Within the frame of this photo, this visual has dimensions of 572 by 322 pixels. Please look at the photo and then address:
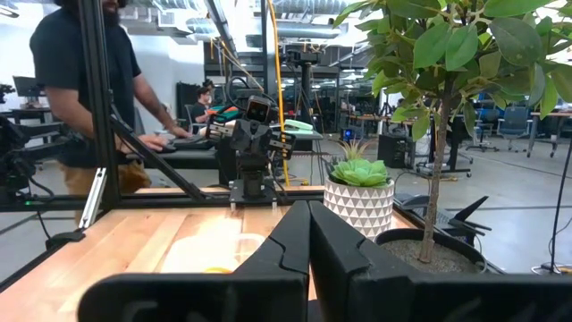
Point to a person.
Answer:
(81, 81)

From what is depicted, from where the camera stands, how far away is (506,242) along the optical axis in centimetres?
248.8

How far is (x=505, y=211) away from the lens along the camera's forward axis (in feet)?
10.503

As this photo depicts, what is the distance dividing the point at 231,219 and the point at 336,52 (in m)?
5.291

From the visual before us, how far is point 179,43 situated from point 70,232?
4.964 metres

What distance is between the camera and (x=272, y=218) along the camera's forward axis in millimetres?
702

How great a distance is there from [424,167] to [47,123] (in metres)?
4.976

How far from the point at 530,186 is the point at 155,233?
5067mm

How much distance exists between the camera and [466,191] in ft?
12.365

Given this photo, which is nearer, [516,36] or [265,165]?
[516,36]

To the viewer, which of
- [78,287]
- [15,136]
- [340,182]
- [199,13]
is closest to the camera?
[78,287]

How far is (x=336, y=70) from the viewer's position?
5.379 metres

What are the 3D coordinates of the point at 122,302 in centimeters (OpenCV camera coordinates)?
(-2.0, 1.7, 3.5)

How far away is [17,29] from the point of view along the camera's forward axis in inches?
142.40

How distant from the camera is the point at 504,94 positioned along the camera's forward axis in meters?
0.261

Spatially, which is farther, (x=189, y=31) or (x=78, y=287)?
(x=189, y=31)

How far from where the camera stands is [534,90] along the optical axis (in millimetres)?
234

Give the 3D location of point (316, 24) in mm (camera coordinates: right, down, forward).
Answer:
(600, -2570, 5317)
